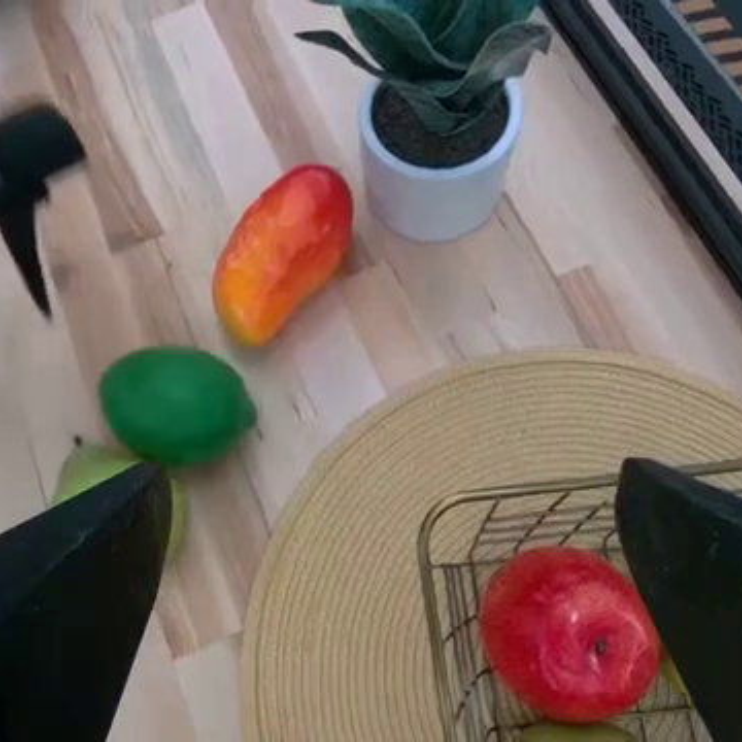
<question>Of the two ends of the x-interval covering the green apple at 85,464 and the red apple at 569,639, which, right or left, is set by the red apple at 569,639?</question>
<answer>right</answer>
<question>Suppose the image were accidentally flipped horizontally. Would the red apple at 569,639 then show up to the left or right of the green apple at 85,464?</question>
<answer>left</answer>
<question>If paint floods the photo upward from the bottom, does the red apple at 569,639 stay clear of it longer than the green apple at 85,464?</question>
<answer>no</answer>
